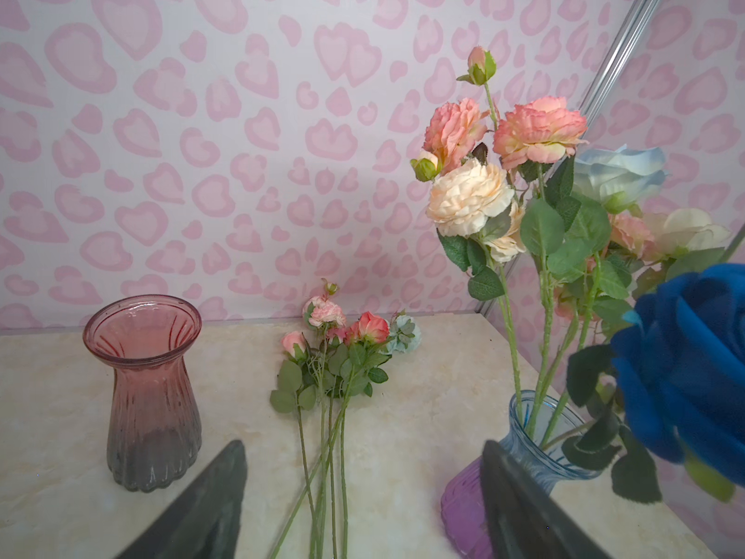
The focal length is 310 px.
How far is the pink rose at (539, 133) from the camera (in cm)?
25.1
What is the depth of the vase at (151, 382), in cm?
36.1
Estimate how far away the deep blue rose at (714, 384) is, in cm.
9.2
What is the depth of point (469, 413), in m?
0.63
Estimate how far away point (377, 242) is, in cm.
73.7
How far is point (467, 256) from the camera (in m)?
0.31
